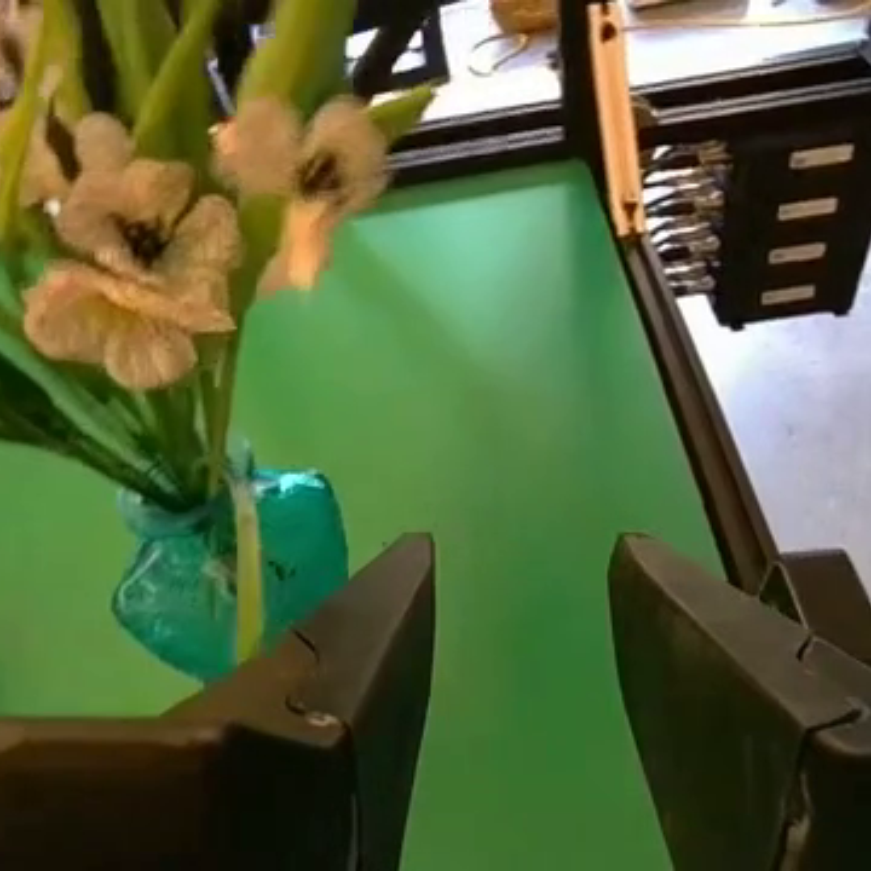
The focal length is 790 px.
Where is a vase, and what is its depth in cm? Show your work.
Location: (175, 596)
Edges: (112, 600), (345, 541)
Apparent size = sqrt((345 - 112)^2 + (600 - 541)^2) = 240 px
Actual size: about 8.2 cm
Distance = focal length * actual size / apparent size = 790 * 8.2 / 240 = 27.0 cm
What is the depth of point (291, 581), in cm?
26.9
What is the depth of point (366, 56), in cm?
54.0
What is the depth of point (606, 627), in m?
0.334
